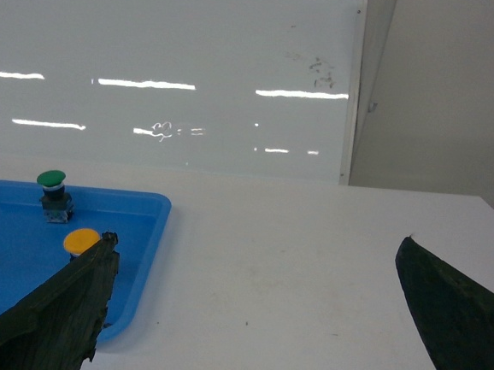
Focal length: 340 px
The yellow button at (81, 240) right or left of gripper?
left

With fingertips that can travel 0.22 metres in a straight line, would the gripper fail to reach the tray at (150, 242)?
yes

